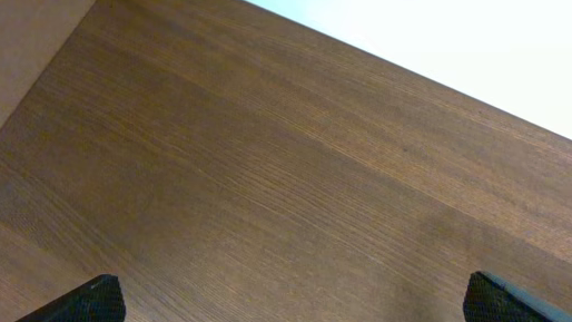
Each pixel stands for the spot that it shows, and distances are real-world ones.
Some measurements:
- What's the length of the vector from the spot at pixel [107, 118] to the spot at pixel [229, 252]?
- 24.8 centimeters
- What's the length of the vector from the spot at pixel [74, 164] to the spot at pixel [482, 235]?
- 52.3 centimeters
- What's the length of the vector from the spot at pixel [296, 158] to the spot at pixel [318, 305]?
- 17.8 centimeters
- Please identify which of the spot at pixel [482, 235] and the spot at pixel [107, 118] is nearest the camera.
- the spot at pixel [482, 235]
